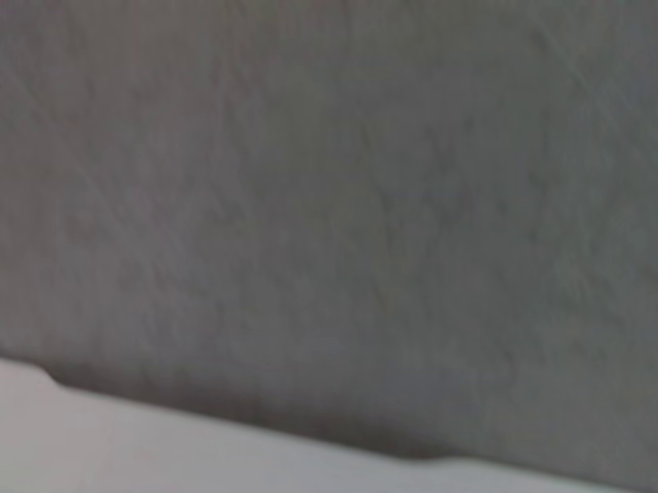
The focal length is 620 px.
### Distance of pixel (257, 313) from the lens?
Depth: 21.3 in.

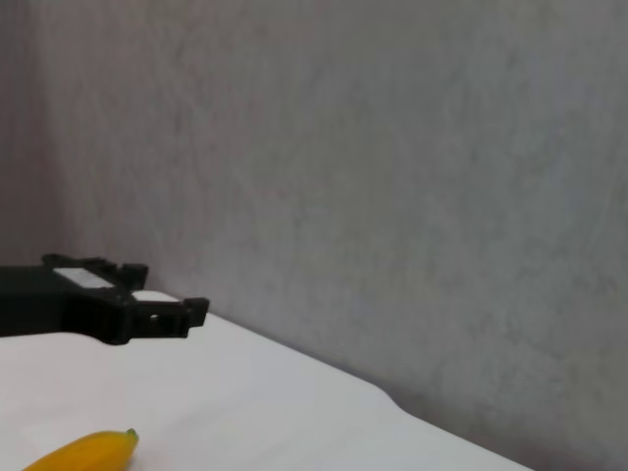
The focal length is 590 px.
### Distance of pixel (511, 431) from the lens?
Depth: 22.9 in.

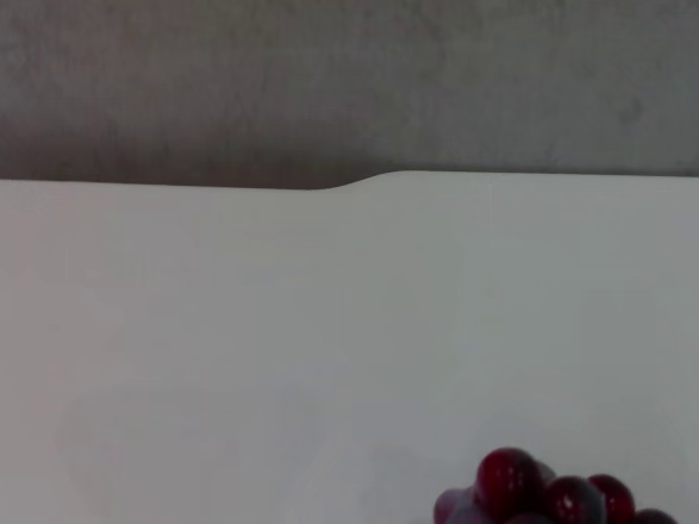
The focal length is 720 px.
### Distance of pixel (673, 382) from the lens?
Depth: 13.5 in.

